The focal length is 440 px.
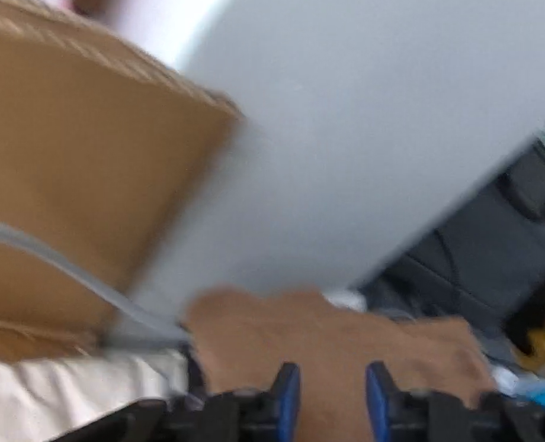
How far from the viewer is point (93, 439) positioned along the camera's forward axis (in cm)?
7.6

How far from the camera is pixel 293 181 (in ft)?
0.765

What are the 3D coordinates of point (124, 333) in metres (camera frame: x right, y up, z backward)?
(-0.103, -0.074, -0.281)

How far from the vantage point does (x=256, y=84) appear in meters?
0.181

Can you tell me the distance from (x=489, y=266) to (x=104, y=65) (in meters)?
0.607

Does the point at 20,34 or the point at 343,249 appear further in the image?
the point at 343,249

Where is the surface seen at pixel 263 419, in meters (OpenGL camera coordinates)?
(-0.003, -0.044, -0.090)

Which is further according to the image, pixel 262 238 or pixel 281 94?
pixel 262 238

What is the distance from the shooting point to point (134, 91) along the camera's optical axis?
152mm

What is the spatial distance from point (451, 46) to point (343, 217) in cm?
12.5

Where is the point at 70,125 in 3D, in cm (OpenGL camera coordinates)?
(-7.8, 3.8, -15.4)

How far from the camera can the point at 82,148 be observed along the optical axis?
163 mm

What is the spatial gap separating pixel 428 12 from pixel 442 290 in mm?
511

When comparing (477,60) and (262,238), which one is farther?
(262,238)

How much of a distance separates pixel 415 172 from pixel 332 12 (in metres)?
0.125

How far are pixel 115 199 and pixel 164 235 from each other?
0.162ft

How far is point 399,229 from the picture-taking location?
300mm

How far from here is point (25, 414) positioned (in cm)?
20.6

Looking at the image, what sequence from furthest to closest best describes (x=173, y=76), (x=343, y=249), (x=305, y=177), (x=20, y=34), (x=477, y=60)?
1. (x=343, y=249)
2. (x=305, y=177)
3. (x=477, y=60)
4. (x=173, y=76)
5. (x=20, y=34)

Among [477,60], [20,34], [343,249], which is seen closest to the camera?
[20,34]

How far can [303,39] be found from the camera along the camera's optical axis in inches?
6.65

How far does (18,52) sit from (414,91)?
0.177 metres

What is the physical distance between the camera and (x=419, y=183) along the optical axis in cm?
26.4
